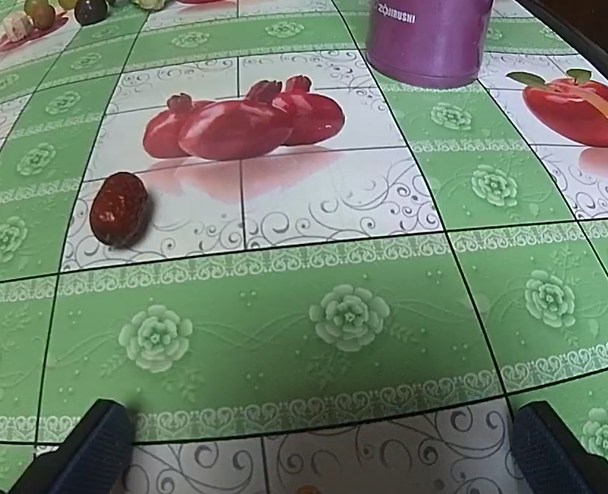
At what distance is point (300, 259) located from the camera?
5.65 inches

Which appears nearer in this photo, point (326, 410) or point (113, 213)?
point (326, 410)

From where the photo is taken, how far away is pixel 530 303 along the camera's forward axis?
0.13 metres

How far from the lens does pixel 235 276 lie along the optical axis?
0.14m

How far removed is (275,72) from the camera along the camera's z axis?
8.75 inches

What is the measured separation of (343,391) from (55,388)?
3.33 inches

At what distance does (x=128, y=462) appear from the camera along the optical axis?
0.10 meters

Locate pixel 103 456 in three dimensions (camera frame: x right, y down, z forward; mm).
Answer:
(-46, 47, 88)

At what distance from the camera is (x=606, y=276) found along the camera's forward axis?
13.5cm

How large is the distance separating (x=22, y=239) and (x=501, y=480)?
0.596 feet

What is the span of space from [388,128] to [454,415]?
0.12 metres

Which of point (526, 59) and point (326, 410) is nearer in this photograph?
point (326, 410)

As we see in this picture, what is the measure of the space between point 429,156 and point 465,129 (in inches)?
1.20

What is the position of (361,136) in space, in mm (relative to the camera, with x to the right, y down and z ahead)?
(24, -47, 185)

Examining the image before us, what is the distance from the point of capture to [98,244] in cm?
15.0

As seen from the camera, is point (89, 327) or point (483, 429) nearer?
point (483, 429)

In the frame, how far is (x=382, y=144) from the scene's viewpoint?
0.594 feet

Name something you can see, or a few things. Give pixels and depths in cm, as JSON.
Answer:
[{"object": "dark red date", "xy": [117, 217], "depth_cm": 13.8}]
